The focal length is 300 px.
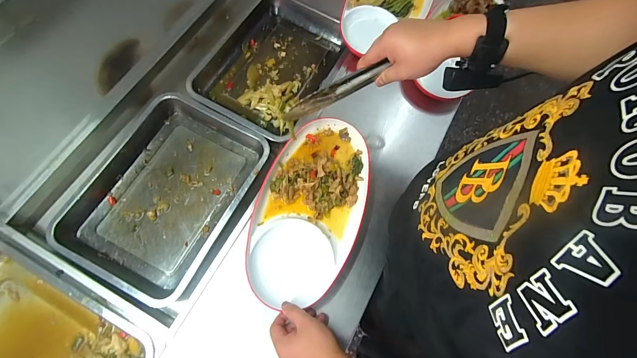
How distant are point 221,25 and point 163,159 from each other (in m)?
0.364

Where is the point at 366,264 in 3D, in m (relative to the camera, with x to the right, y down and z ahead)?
(0.086, 0.153, 0.535)

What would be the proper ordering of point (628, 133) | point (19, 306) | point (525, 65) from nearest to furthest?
point (628, 133)
point (525, 65)
point (19, 306)

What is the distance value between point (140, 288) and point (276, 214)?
0.261 metres

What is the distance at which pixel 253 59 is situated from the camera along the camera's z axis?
0.703 metres

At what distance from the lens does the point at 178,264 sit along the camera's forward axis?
0.546 m

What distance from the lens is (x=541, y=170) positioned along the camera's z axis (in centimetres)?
22.2

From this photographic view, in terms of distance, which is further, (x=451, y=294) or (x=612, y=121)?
(x=451, y=294)

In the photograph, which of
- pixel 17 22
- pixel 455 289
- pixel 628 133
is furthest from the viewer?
pixel 17 22

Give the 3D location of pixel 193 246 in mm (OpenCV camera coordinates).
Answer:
(-235, 126, 560)

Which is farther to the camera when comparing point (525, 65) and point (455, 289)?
point (525, 65)

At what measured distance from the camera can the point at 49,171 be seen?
0.532 m

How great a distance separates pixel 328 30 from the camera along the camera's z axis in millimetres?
718

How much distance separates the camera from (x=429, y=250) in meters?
0.322

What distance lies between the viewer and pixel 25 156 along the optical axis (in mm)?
638

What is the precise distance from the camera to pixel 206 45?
0.713 m

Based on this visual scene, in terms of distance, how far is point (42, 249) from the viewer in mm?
485

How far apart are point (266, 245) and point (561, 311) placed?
0.406 m

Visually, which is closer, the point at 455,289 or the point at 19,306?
the point at 455,289

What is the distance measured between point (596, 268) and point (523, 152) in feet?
0.385

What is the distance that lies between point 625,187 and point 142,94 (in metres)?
0.747

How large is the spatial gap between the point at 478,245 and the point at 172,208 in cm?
53.3

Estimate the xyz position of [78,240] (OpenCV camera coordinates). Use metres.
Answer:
(-0.441, 0.113, 0.546)
